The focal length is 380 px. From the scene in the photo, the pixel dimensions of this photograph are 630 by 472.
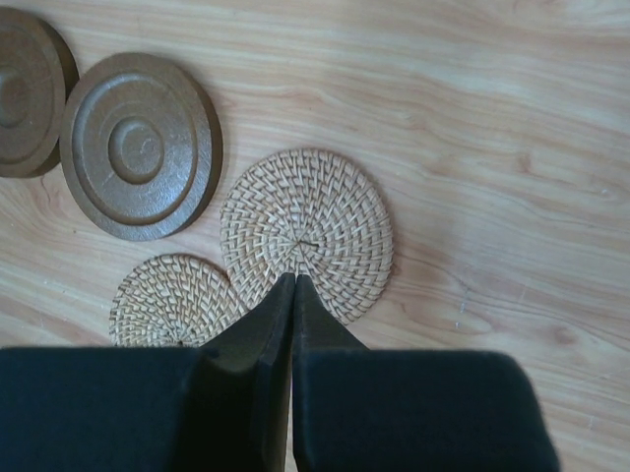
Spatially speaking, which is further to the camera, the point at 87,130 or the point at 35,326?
the point at 35,326

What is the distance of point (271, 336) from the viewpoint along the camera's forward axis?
0.280ft

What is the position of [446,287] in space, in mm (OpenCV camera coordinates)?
(67, 27, 191)

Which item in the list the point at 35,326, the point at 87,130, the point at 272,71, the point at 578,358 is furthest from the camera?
the point at 35,326

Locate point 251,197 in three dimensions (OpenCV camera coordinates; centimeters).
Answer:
(-3.4, -2.0, 21.5)

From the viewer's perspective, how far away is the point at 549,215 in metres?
0.17

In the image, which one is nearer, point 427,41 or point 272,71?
point 427,41

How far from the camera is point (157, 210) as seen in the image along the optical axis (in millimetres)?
225

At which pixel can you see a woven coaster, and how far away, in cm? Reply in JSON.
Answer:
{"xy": [315, 216], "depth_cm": 20.3}

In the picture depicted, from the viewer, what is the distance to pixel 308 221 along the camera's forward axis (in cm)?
20.4

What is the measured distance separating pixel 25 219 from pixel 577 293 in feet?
1.12

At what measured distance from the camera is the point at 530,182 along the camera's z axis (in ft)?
0.57

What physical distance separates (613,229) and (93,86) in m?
0.28

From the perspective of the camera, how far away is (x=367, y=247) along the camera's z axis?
19.5 cm

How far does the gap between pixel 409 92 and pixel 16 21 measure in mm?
249

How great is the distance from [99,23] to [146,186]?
10.8cm

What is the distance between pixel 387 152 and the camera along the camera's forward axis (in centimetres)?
19.2

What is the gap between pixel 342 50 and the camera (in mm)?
193
